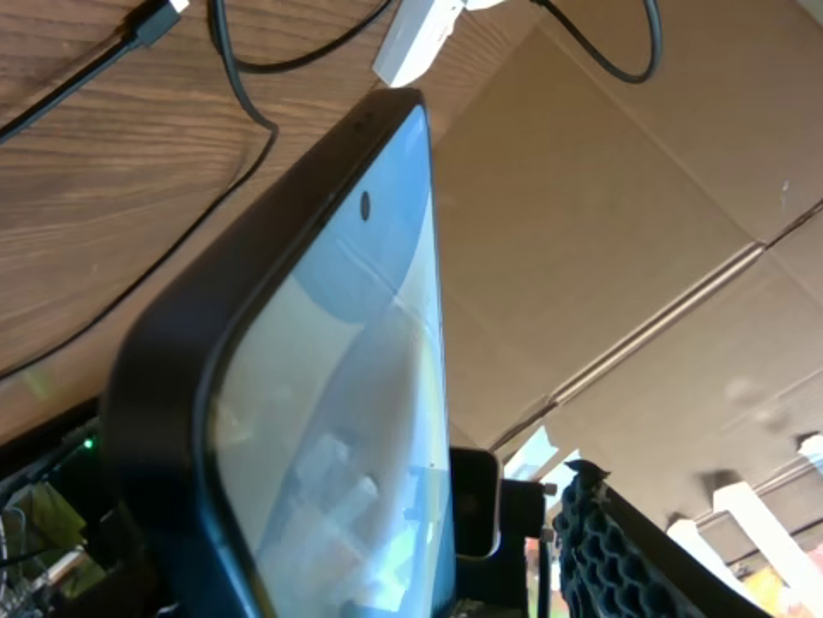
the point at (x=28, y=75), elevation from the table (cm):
0.0
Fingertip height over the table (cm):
19.1
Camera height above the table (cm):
17.1
